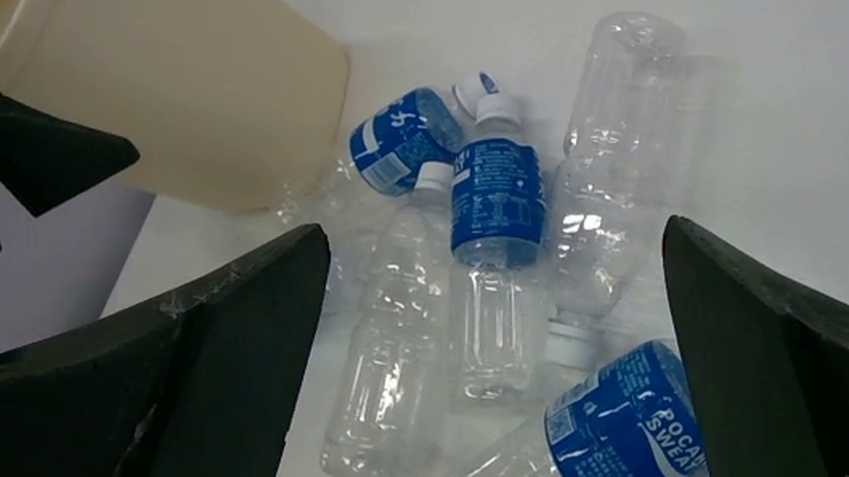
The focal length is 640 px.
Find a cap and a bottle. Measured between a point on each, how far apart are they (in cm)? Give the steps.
Cap: pixel (469, 92), depth ≈ 46.2 cm
Bottle: pixel (382, 436), depth ≈ 44.0 cm
Offset in the image plane ≈ 24.8 cm
Depth offset = 46.2 - 44.0 = 2.2 cm
Straight-line distance = √(offset in the image plane² + depth offset²) = √(24.8² + 2.2²) = 24.9 cm
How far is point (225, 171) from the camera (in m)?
0.53
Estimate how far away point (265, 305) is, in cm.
11.1
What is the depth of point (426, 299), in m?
0.46
